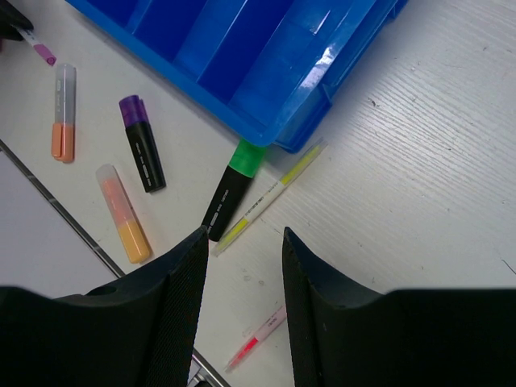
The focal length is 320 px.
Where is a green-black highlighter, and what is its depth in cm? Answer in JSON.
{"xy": [243, 168], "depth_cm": 28.8}
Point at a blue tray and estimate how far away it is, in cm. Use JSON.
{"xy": [266, 64], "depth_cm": 28.9}
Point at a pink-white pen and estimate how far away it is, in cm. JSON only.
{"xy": [278, 318], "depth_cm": 29.2}
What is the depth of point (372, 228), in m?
0.26
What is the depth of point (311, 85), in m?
0.20
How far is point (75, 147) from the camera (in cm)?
38.8
